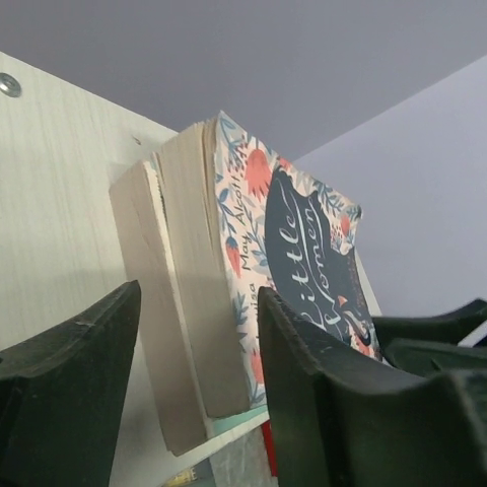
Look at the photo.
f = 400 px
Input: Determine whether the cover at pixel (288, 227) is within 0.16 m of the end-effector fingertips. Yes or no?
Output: yes
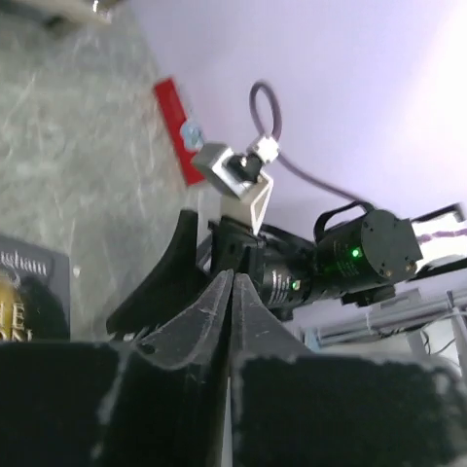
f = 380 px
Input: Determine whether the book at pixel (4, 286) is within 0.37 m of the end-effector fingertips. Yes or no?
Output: yes
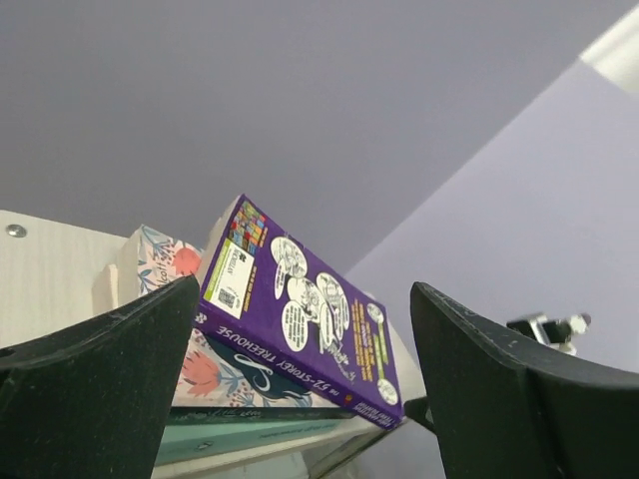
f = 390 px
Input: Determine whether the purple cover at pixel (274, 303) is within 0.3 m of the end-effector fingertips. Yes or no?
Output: yes
